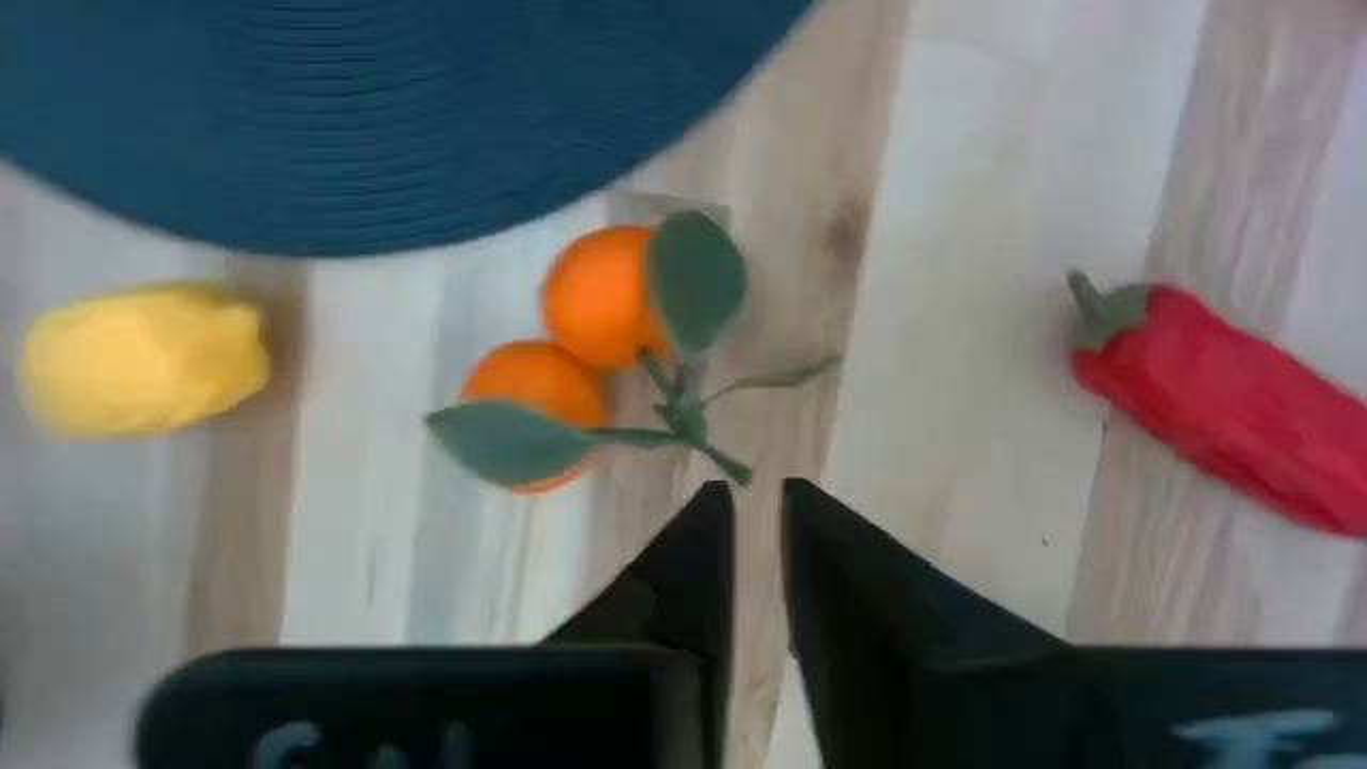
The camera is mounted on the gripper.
need width of the yellow lemon at [146, 362]

4.1 cm

How far do you reckon the dark red pepper at [1229, 406] is from the yellow lemon at [146, 362]?

29.9 cm

